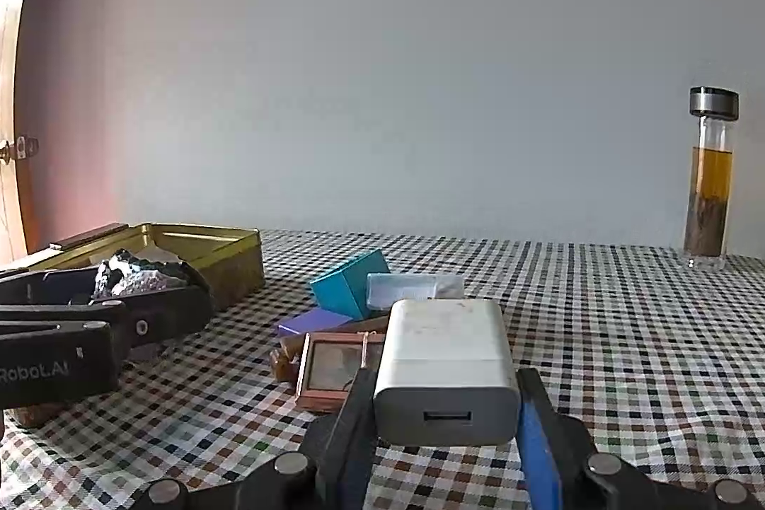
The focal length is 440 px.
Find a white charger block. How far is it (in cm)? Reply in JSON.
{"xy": [448, 379], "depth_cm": 10.4}
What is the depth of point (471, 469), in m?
0.176
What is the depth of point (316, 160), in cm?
59.3
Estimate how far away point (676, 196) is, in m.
0.506
